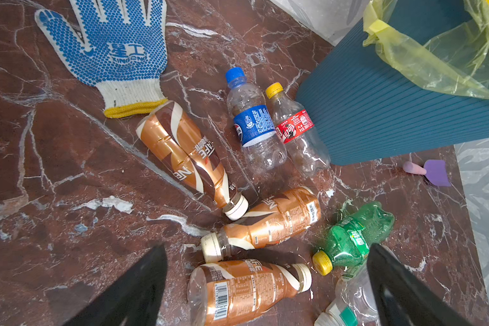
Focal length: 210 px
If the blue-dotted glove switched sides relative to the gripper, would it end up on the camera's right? yes
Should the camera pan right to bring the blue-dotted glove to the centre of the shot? no
